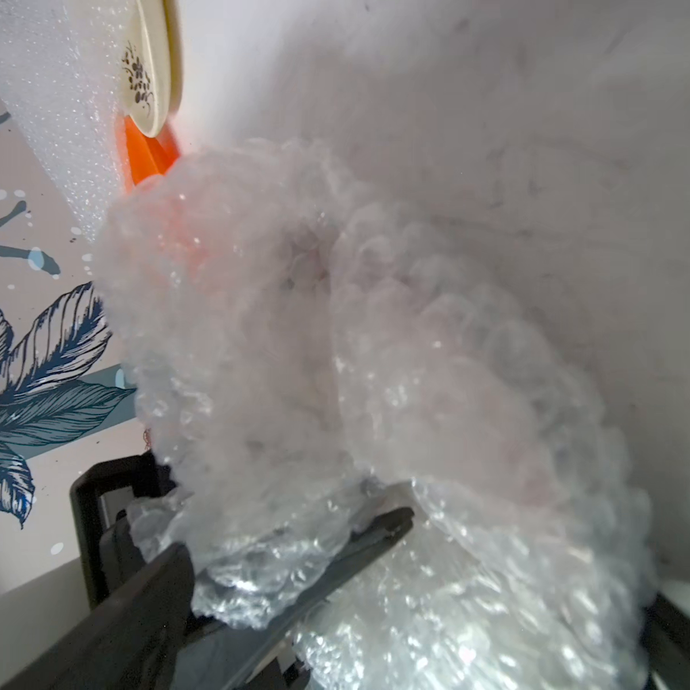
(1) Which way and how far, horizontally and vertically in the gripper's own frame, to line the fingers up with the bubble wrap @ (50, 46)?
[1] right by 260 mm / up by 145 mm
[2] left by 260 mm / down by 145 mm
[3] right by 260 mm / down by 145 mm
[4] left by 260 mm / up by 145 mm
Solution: 4
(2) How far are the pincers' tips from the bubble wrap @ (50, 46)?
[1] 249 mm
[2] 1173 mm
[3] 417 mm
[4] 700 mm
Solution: 3
